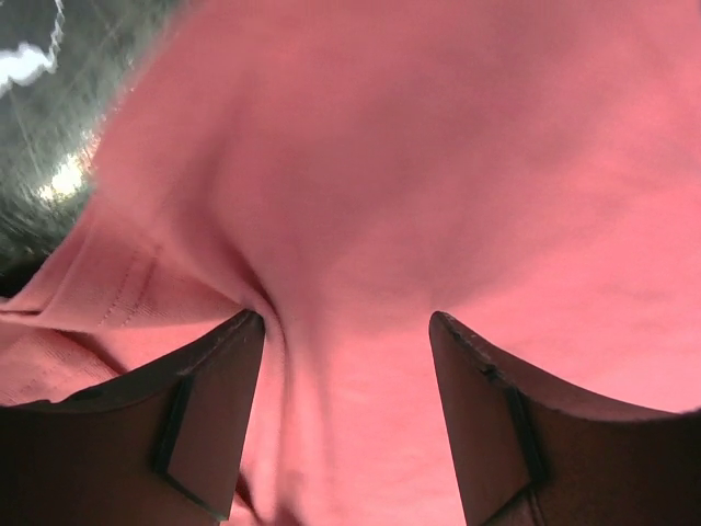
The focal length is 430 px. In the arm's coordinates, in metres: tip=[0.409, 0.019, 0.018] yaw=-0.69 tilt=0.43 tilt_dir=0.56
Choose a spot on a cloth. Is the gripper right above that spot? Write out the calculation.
Cloth: pixel (344, 169)
Spot straight below the gripper: (344, 313)
Error right in the image ≈ 0.000 m
Error up in the image ≈ 0.052 m
Image right, in the arm's axes = (cos(yaw), sin(yaw)) = (cos(-0.69), sin(-0.69)) = (0.771, -0.637)
Image up, in the arm's axes = (-sin(yaw), cos(yaw)) = (0.637, 0.771)
Move = error right × image right + error up × image up = 0.000 × (0.771, -0.637) + 0.052 × (0.637, 0.771) = (0.033, 0.040) m
Target = tip + move = (0.409, 0.019) + (0.033, 0.040) = (0.442, 0.059) m
Length of the move = √(0.033² + 0.040²) = 0.052 m
Lined up (within 0.02 m)? 0.052 ≥ 0.02, so no
